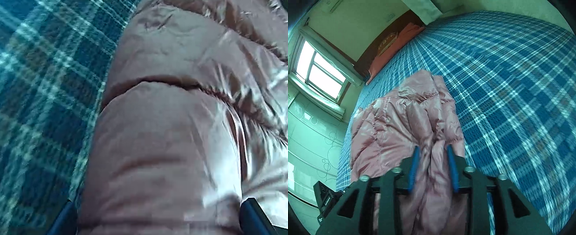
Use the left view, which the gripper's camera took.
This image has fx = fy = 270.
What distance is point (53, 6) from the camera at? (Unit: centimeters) Around 16.4 centimeters.
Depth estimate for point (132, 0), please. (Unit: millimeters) The depth is 227 millimeters.
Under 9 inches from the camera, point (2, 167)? yep
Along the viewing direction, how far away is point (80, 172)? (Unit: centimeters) Approximately 14.5 centimeters.
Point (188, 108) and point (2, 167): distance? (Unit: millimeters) My estimate is 90 millimeters.
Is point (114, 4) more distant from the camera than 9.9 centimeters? yep
